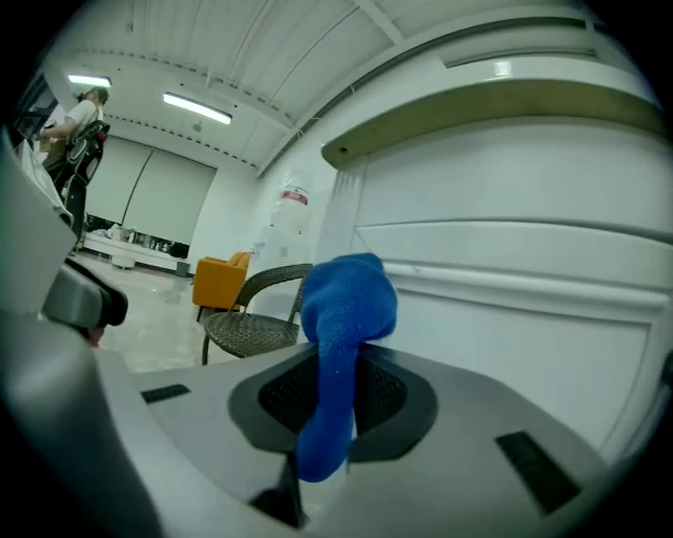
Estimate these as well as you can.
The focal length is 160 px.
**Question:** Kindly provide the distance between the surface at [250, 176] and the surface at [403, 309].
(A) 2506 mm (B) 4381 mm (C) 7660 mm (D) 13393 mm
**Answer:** (B) 4381 mm

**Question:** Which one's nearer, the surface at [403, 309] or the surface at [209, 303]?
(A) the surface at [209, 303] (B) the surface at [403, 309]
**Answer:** (B) the surface at [403, 309]

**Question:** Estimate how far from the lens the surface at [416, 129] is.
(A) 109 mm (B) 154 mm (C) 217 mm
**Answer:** (A) 109 mm

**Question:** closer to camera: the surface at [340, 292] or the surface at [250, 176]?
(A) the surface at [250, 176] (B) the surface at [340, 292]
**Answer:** (B) the surface at [340, 292]

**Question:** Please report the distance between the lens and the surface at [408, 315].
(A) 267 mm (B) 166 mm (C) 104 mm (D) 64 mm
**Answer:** (C) 104 mm

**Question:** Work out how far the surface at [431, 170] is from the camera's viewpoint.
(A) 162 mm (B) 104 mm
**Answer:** (B) 104 mm

